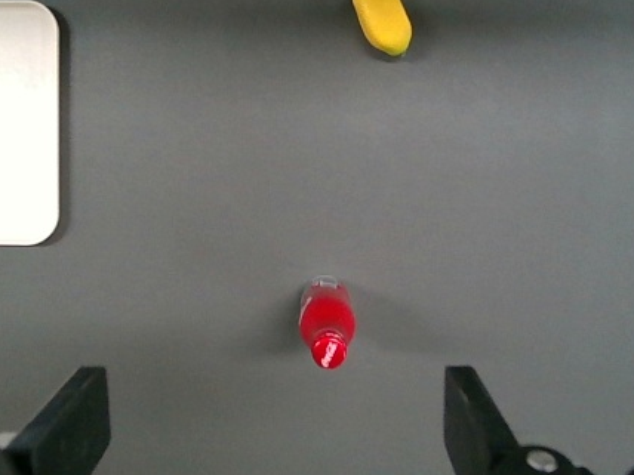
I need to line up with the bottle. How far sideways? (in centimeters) 2.5 to the right
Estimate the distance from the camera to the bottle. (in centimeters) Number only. 47.8
